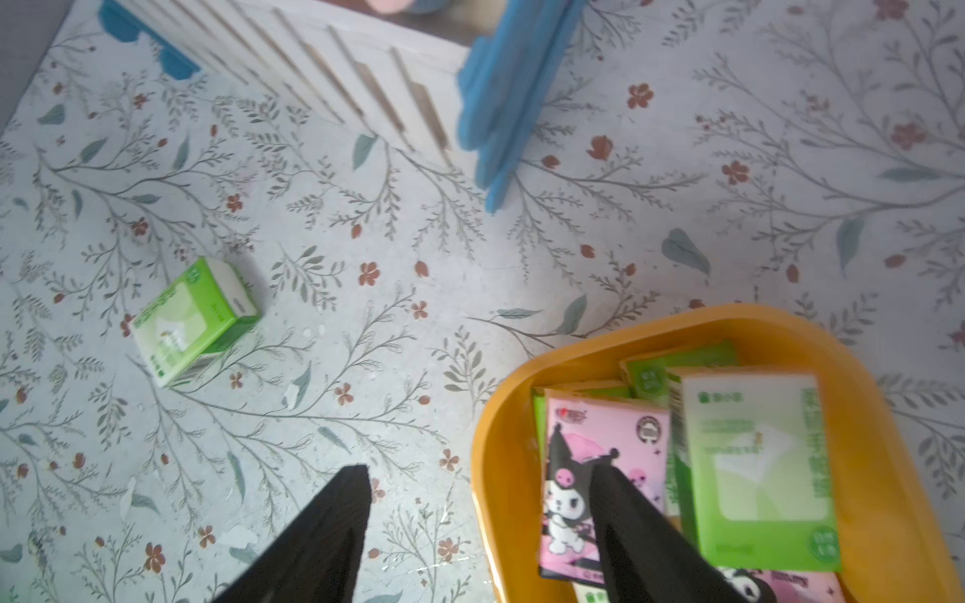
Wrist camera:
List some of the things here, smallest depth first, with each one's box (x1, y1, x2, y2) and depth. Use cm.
1. green box: [667, 368, 841, 572], 13.8 cm
2. white and blue crate: [101, 0, 586, 212], 14.8 cm
3. pink cartoon box: [539, 389, 669, 585], 15.0 cm
4. green box: [620, 340, 739, 517], 17.5 cm
5. green box: [132, 258, 260, 387], 22.9 cm

